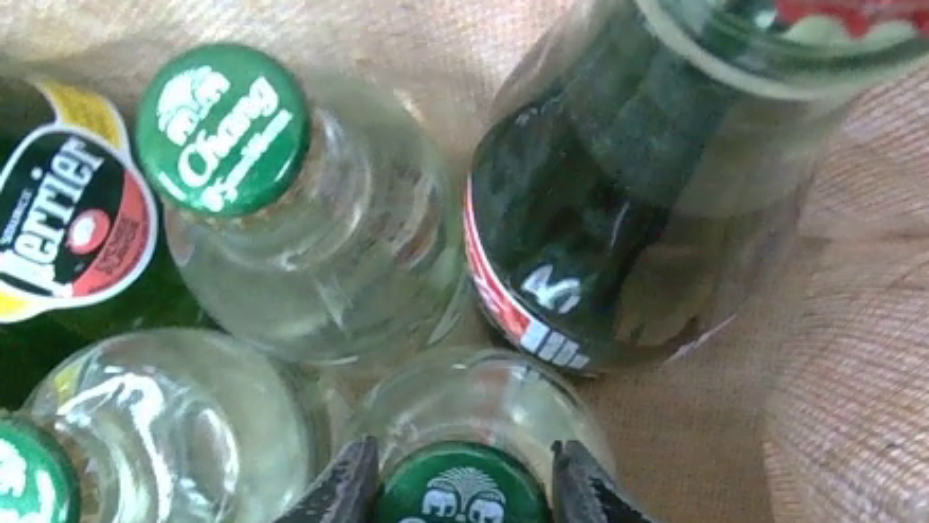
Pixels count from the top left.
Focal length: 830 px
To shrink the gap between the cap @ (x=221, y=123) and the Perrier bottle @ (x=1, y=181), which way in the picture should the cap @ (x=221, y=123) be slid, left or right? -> Left
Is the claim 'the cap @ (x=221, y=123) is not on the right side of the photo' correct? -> Yes
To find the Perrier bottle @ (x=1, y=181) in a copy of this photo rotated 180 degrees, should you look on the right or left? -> Right
